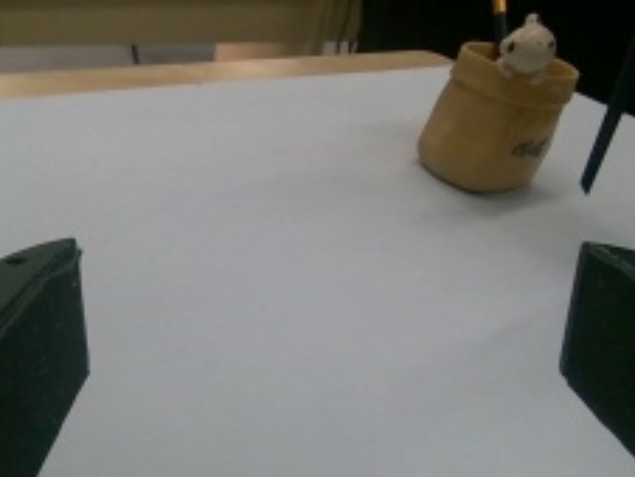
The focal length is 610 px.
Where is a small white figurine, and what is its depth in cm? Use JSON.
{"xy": [526, 49], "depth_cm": 32.9}
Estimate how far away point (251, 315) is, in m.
0.251
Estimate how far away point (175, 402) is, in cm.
20.7
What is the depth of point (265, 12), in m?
1.808
